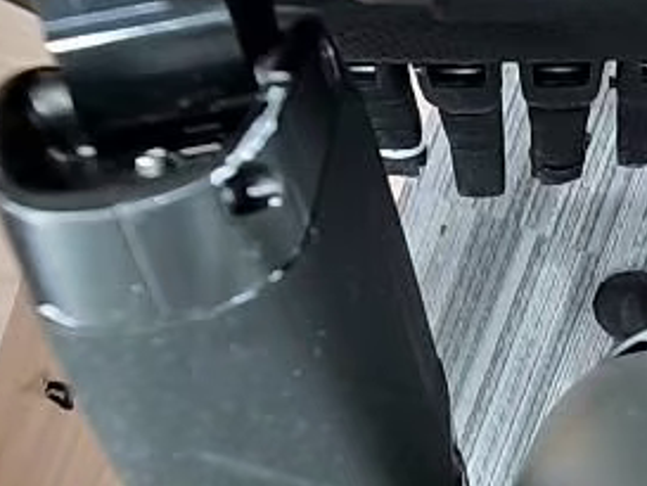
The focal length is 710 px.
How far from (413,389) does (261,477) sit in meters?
0.01

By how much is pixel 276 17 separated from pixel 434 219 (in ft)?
1.86

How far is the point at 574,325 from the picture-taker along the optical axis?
553 millimetres

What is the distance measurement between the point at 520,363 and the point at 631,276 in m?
0.12

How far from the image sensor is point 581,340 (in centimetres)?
54.9

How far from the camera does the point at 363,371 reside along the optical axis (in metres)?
0.06

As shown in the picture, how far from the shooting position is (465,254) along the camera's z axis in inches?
23.87

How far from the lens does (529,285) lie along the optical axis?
575mm

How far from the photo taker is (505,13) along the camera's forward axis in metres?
0.06

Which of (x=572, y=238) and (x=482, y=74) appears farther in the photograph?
(x=572, y=238)

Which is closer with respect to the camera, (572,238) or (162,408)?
(162,408)

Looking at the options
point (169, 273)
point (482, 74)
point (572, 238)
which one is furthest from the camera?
point (572, 238)

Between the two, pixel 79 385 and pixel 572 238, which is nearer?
pixel 79 385

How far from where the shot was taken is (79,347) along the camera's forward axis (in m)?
0.06

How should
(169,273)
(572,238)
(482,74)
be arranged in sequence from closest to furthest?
(169,273)
(482,74)
(572,238)

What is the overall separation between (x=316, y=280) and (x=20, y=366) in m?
0.70

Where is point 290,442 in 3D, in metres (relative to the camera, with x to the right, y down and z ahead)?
(-0.002, 0.017, 0.062)

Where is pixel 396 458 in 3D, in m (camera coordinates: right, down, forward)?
(0.007, 0.020, 0.066)

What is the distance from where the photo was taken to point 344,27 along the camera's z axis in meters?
0.07

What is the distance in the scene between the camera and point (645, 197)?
0.53m

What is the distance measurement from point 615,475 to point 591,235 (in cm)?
50.9

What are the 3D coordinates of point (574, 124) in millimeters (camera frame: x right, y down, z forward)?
(55, -27, 151)
